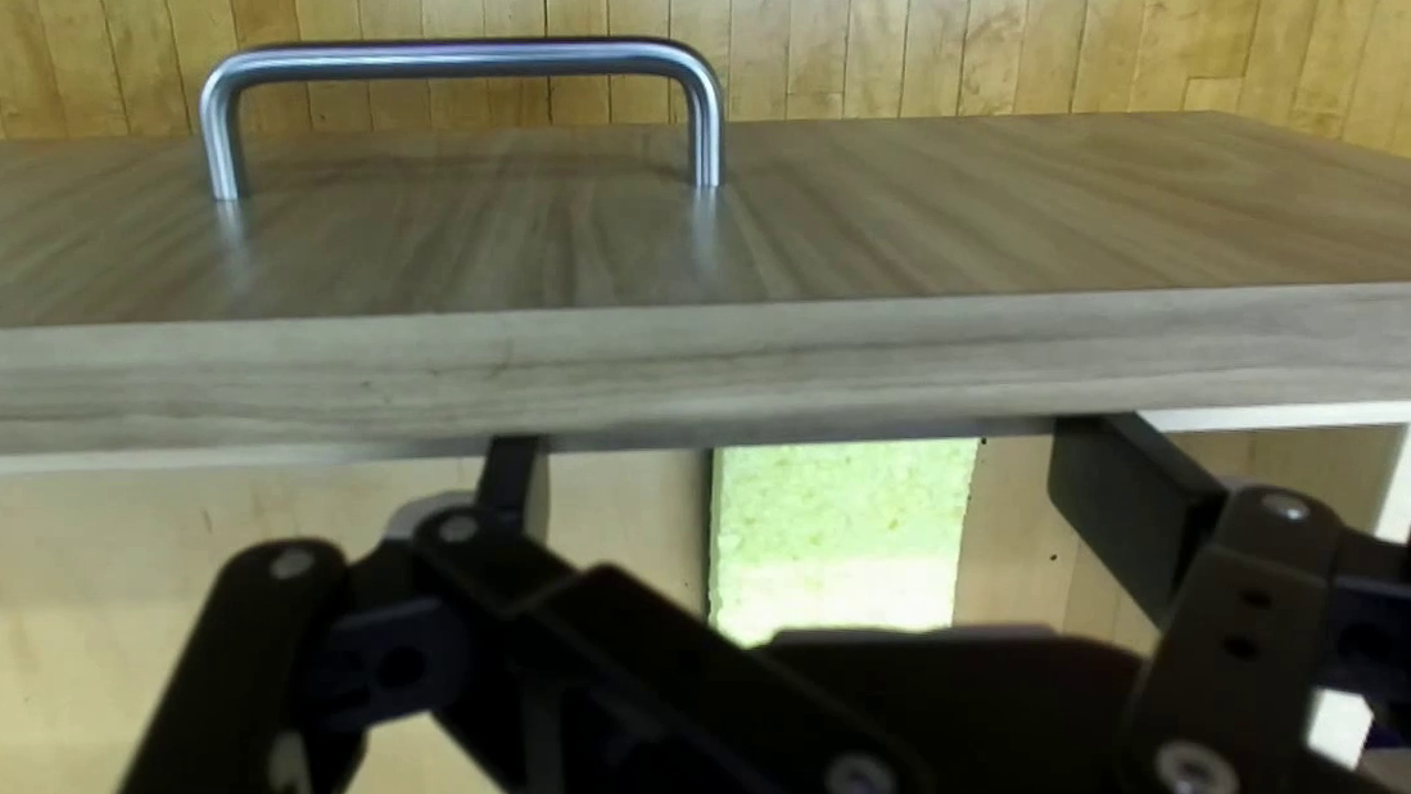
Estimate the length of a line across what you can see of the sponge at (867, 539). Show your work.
Actual span ≈ 6.8 cm
Edge pixels: (709, 546), (961, 536)
Apparent span = sqrt((961 - 709)^2 + (546 - 536)^2) = 252 px
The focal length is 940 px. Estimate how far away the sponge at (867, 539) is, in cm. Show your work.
Depth = focal length * actual span / apparent span = 940 * 6.8 / 252 = 25.4 cm
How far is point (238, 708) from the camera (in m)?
0.08
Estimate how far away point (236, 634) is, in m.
0.09
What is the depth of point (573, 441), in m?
0.14
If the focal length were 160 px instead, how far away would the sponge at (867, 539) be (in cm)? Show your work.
Depth = focal length * actual span / apparent span = 160 * 6.8 / 252 = 4.3 cm
